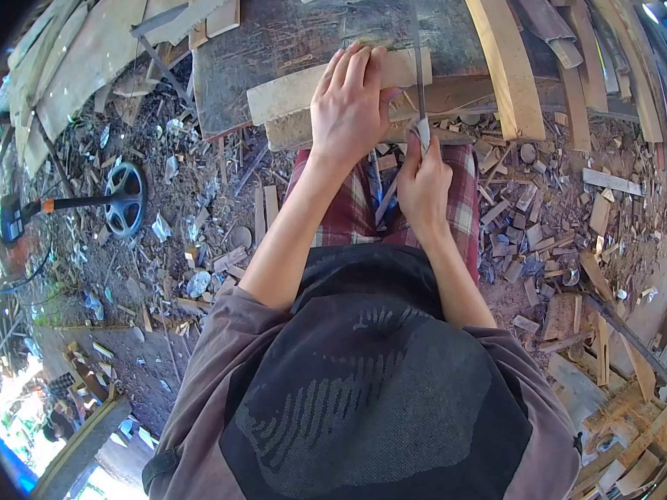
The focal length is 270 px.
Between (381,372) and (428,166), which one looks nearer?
(381,372)

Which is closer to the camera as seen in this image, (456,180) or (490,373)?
(490,373)

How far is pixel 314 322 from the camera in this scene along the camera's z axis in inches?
10.60

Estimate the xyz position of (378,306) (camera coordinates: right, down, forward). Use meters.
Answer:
(0.051, 0.065, 0.298)

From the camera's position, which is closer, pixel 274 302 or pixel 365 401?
pixel 365 401

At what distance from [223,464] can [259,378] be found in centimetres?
8.6

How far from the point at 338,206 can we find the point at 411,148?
0.19m

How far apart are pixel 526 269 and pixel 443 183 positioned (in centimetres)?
94.7

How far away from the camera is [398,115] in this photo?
0.36m

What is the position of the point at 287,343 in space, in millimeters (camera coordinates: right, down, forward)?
(-45, 88, 239)

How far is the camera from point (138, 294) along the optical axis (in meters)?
1.17

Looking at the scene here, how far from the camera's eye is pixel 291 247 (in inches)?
11.84

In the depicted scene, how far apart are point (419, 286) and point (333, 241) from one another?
158 mm

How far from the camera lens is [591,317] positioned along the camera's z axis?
0.88m

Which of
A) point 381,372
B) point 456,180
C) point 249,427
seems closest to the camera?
point 249,427

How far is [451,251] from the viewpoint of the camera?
0.33 meters

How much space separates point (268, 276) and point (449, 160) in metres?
0.41

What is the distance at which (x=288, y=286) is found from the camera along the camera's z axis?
1.039 feet

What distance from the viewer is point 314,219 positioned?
0.30 m

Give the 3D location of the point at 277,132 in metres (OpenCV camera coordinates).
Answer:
(-0.089, -0.181, 0.379)

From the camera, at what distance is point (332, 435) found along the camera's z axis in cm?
16.4

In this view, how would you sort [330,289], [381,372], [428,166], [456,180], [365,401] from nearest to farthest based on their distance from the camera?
[365,401]
[381,372]
[428,166]
[330,289]
[456,180]

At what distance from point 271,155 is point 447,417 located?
3.385 ft
